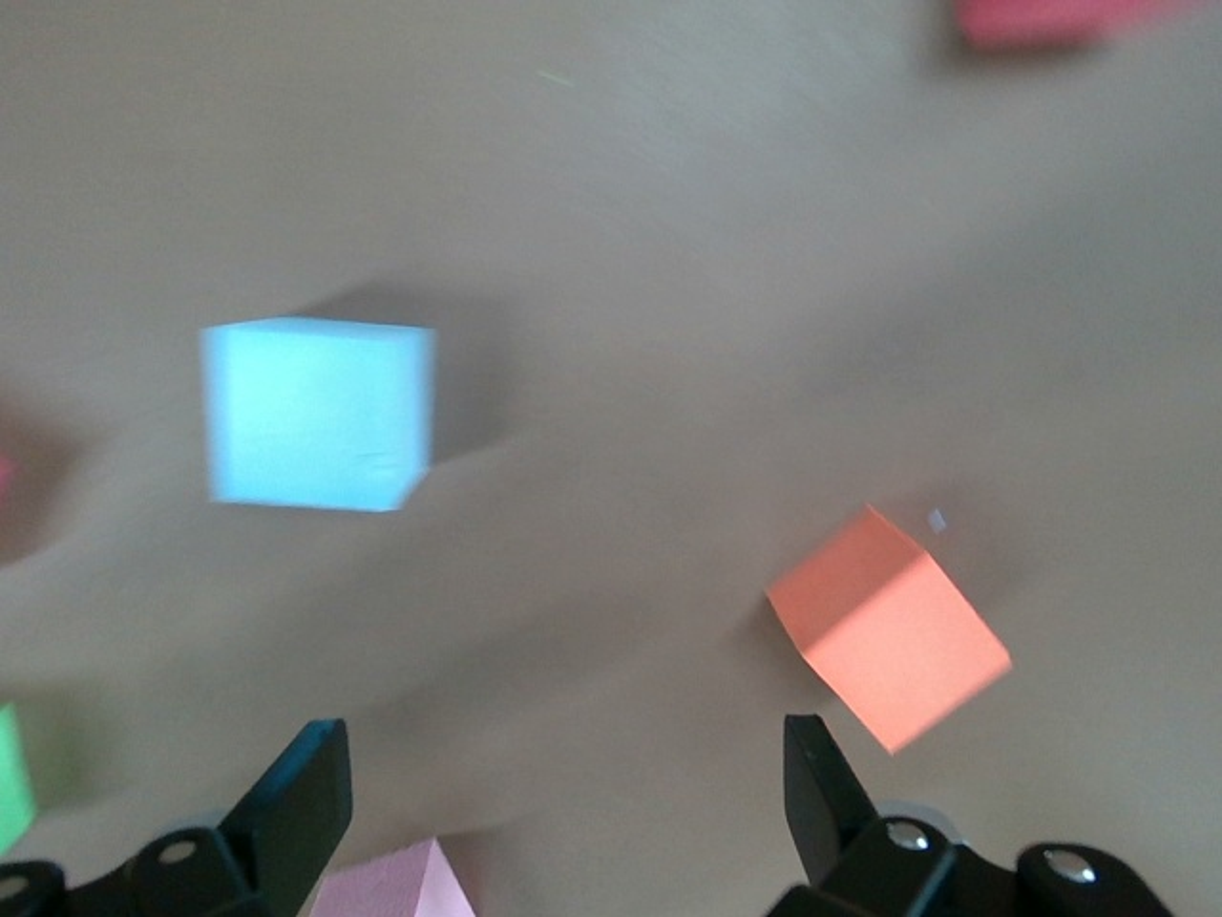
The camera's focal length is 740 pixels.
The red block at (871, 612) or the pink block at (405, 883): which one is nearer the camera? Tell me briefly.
The red block is nearer the lens.
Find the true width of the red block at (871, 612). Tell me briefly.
Roughly 0.082 m.
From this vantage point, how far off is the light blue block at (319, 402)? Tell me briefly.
Roughly 0.250 m.
